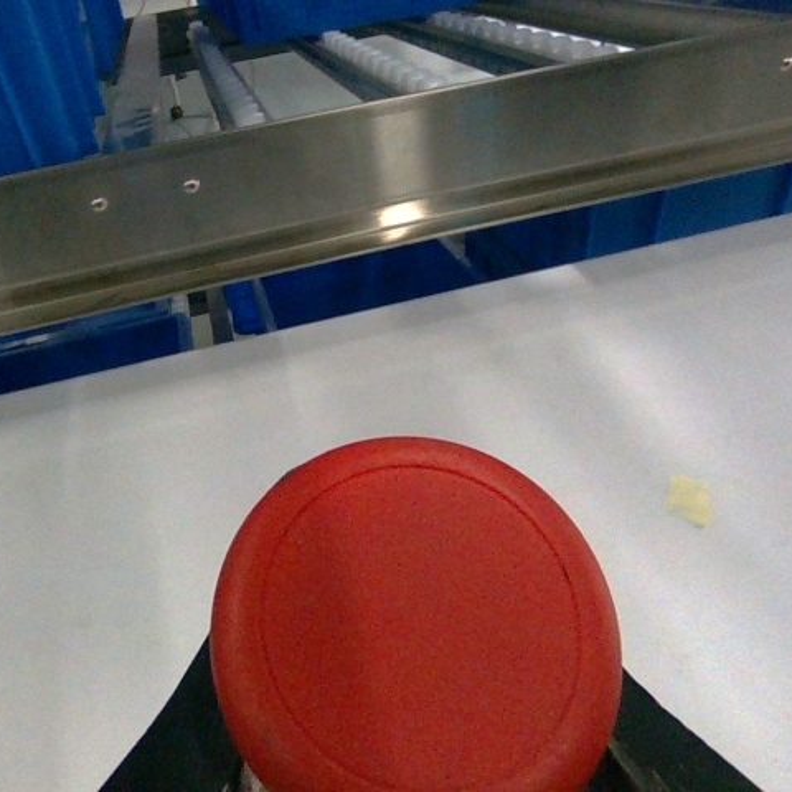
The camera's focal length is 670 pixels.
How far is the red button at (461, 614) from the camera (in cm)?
6.3
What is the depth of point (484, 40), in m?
0.728
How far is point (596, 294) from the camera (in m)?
0.538
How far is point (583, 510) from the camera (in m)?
0.394
